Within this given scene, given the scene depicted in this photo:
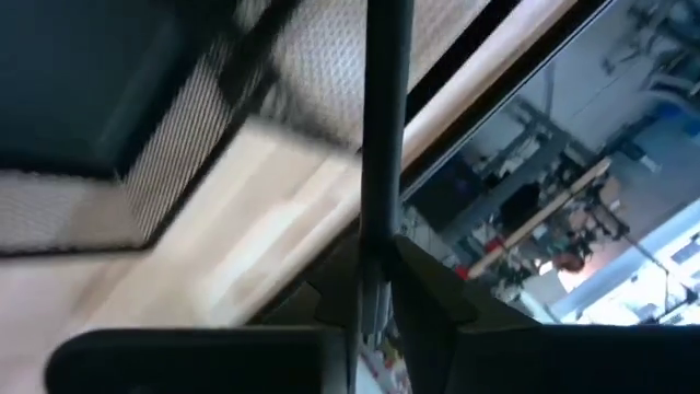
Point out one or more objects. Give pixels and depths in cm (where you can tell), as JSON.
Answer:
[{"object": "thin dark pen", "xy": [382, 130], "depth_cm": 9.0}, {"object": "black mesh organizer", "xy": [109, 109]}]

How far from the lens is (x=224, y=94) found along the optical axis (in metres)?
0.19

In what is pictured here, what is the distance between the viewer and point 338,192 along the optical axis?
0.35 meters

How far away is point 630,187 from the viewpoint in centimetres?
330.1

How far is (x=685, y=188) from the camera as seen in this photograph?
3109 mm

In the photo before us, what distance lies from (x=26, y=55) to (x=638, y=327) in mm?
183

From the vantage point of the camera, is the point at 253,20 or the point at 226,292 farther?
the point at 226,292

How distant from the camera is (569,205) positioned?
2561 millimetres

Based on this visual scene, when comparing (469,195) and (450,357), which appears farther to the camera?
(469,195)

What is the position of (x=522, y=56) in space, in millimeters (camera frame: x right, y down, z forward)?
(165, -134, 335)

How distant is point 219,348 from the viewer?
0.04 metres

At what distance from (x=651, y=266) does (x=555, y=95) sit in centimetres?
164.1

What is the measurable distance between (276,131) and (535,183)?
275.4 cm

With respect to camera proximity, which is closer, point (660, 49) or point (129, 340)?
point (129, 340)

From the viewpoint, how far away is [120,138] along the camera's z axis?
0.17 meters

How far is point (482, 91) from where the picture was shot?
1.156ft

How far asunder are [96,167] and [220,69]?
0.259 feet

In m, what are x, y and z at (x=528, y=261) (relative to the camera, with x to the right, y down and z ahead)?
(1.350, 0.476, 2.641)
